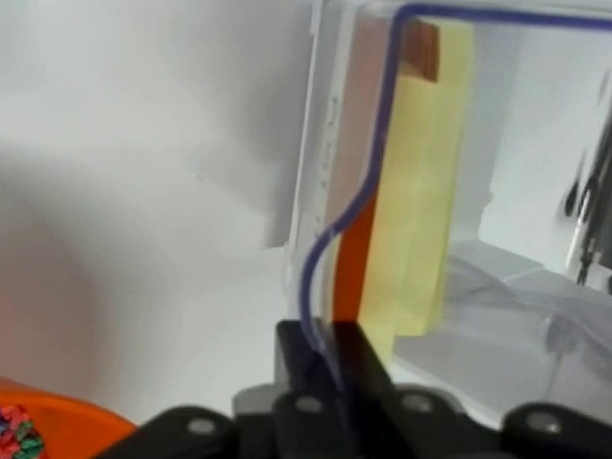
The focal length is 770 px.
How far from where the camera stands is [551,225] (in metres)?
0.431

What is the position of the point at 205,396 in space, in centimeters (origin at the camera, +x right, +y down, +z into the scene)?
(-4.3, 7.2, 32.3)

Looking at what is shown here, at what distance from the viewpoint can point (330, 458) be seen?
0.105 metres

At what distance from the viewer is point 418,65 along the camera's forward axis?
18.8 cm

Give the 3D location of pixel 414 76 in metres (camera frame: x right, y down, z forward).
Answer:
(0.025, -0.035, 0.188)

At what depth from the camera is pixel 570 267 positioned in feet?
1.521

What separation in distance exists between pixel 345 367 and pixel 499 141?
0.796 feet

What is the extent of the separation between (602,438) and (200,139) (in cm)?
17.3

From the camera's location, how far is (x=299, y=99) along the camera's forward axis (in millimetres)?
283

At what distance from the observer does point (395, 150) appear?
190mm

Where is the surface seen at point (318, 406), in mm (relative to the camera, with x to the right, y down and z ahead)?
(2, 29, 127)

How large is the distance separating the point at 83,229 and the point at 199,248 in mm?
50

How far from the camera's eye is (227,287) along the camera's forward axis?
302 mm

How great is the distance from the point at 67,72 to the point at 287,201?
0.108 meters

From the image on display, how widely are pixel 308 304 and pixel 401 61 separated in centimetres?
6.1

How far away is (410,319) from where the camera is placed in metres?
0.205

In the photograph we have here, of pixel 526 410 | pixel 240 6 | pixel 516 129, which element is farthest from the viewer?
pixel 516 129

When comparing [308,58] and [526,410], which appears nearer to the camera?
[526,410]

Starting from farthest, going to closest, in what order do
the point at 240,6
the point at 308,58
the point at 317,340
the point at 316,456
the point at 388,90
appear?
1. the point at 308,58
2. the point at 240,6
3. the point at 388,90
4. the point at 317,340
5. the point at 316,456

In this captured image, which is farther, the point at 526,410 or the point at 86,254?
the point at 86,254

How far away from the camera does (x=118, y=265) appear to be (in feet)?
0.864

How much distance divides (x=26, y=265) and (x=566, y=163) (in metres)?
0.281

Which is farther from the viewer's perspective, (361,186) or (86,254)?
(86,254)
